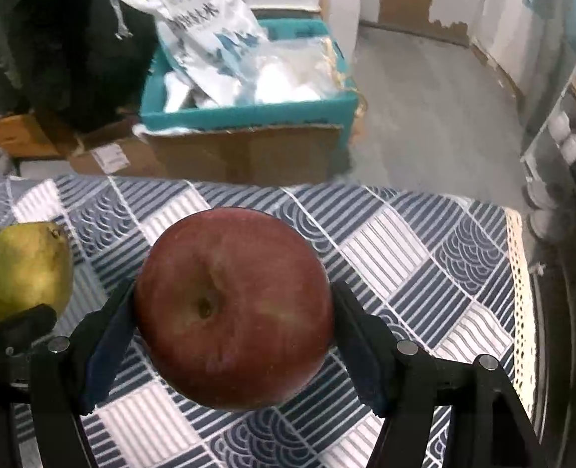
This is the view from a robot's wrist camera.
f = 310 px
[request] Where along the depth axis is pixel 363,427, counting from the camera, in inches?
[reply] 9.3 in
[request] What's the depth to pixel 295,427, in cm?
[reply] 23.7 cm
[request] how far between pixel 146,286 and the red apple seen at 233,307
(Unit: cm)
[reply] 3.3 cm
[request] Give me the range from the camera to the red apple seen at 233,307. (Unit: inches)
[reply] 3.5 in
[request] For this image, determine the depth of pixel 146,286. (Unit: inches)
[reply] 3.8 in
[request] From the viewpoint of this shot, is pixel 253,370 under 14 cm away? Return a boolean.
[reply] true
